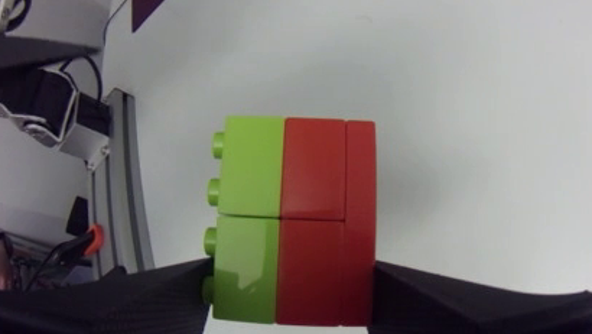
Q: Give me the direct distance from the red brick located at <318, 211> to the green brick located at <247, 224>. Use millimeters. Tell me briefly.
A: They're about 25 mm apart.
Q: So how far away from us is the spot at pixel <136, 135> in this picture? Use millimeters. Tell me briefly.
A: 415 mm.
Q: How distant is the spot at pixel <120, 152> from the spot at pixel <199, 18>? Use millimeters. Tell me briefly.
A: Approximately 223 mm.
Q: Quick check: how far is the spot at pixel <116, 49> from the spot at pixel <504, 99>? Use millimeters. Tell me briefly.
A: My estimate is 688 mm.
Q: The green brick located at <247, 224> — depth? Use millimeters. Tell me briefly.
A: 111 mm.
